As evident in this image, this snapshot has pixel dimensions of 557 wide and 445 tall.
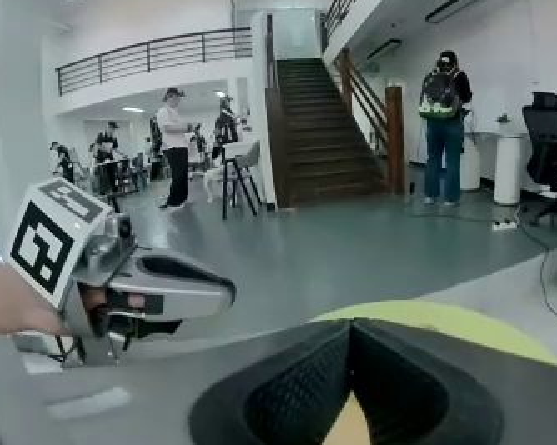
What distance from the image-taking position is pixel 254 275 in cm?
162.5

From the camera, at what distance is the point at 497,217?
5.359 ft

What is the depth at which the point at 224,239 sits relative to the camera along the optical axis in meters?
2.270

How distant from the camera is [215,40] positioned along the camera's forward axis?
5.359 meters

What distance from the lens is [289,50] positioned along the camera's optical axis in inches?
218.62

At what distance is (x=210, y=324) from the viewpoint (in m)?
1.256

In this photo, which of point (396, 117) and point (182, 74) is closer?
point (396, 117)

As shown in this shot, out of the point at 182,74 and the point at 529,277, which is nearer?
the point at 529,277

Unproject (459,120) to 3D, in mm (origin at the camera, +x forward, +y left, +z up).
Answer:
(1849, -1680, 971)

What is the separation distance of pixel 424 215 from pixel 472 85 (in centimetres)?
206.1

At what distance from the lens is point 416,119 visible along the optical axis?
3.782 m

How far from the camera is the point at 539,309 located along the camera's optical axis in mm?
992

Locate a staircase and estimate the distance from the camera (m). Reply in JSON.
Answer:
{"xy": [319, 129], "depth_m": 3.629}

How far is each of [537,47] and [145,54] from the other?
7.578 meters

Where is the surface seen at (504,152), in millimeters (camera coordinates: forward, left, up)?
(1695, -2109, 646)

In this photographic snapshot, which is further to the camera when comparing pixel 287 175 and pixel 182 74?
pixel 182 74

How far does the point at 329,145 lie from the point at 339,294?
8.416 feet

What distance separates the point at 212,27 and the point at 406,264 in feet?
22.702
